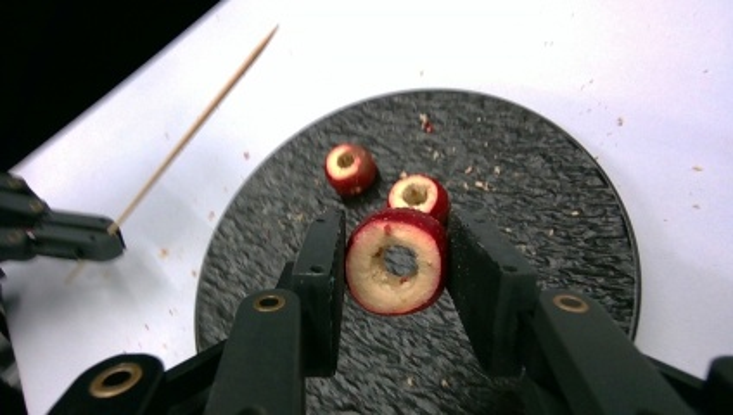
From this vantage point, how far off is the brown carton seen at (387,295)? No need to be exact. I don't see the brown carton anywhere in the frame.
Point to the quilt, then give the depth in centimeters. This image doesn't seem to have a quilt in it.
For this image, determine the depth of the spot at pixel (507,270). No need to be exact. around 7 centimetres
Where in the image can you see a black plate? (554,199)
